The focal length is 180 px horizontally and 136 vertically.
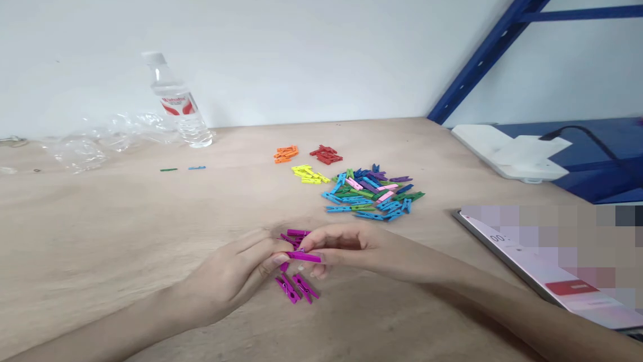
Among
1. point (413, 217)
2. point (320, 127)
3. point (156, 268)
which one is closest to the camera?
point (156, 268)

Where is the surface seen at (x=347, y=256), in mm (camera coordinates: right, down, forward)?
(21, 87, 165)

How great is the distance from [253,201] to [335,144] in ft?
0.871

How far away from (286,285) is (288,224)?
0.317ft

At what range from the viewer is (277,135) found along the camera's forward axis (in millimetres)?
461

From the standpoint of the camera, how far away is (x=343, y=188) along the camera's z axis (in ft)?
1.070

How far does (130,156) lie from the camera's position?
1.053 feet

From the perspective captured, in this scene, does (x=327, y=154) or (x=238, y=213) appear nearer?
(x=238, y=213)

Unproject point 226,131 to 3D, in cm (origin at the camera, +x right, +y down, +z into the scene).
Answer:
(-26.5, -18.5, 46.3)

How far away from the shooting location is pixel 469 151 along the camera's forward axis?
49.0cm

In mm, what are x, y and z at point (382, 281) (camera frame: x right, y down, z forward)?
(63, 144, 215)

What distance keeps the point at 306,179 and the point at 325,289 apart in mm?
211

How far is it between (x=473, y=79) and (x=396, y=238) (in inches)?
23.44

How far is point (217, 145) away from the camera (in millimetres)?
400

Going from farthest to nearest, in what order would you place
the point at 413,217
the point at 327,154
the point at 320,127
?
the point at 320,127, the point at 327,154, the point at 413,217

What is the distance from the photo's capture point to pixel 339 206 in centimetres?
28.9

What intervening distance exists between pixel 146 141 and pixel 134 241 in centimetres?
32.9

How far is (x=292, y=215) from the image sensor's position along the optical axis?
0.895 feet

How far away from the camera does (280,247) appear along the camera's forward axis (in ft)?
0.513

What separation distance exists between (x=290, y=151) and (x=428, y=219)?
28.8 cm

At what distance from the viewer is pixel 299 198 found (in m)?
0.302

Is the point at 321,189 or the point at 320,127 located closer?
the point at 321,189
